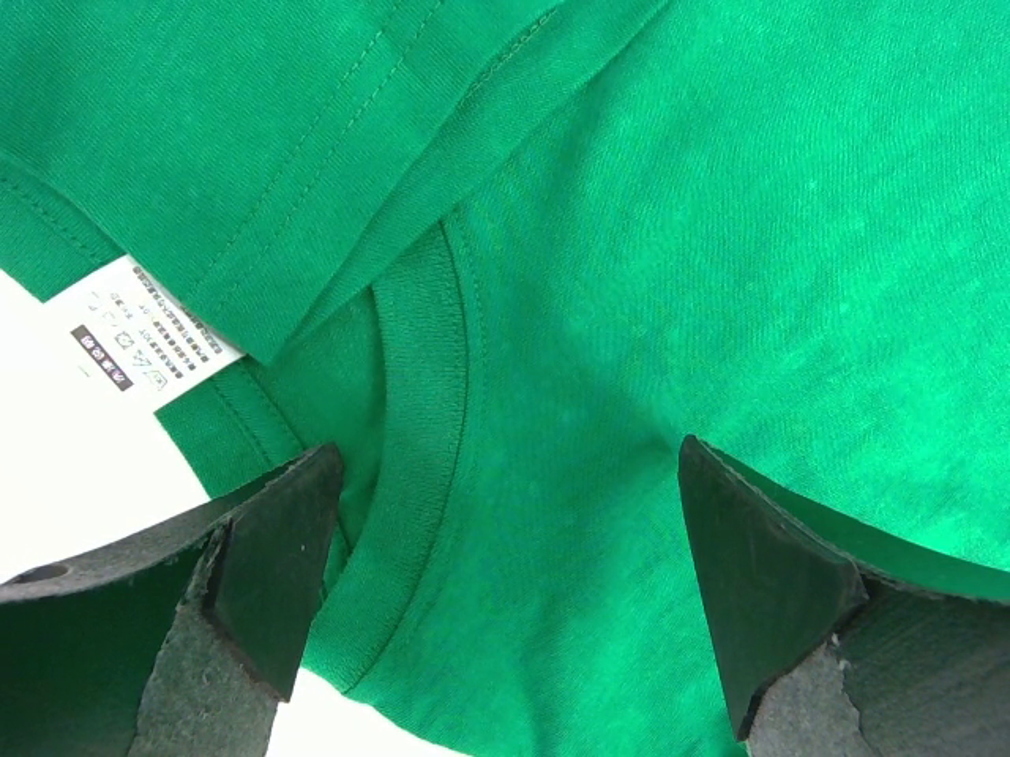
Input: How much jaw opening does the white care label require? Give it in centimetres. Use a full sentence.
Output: Side to side, the width of the white care label is about 3.3 cm.
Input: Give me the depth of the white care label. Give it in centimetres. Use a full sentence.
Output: The distance between the lens and the white care label is 14.0 cm.
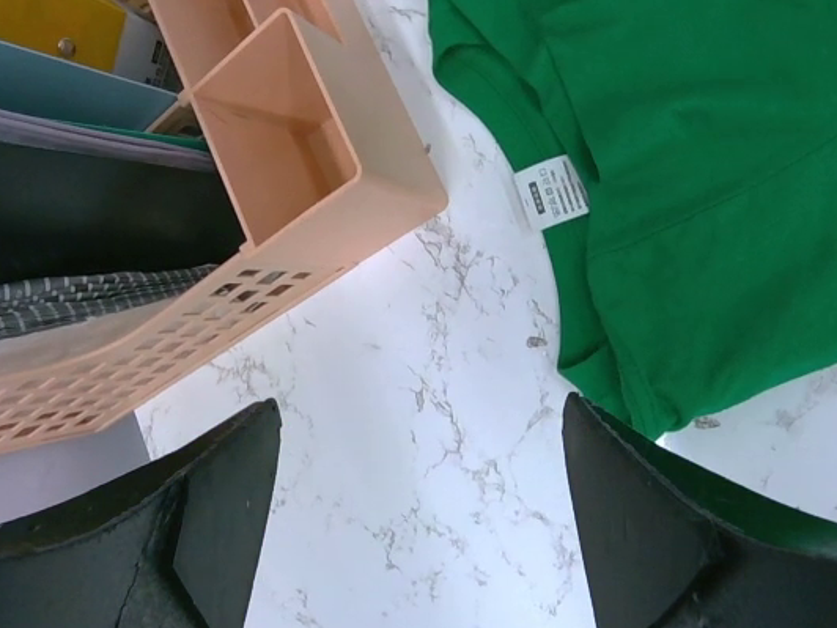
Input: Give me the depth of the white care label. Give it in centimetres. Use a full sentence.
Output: The distance between the lens and the white care label is 29.8 cm.
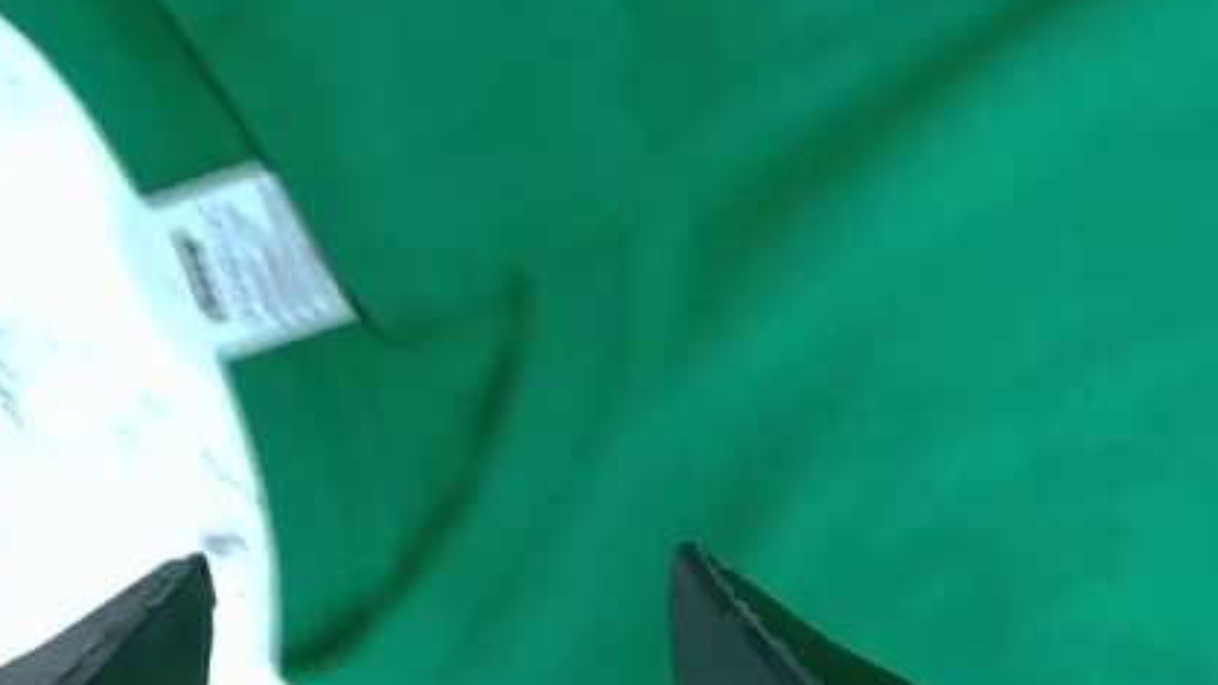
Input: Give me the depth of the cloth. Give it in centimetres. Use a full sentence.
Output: The distance between the lens and the cloth is 20.4 cm.
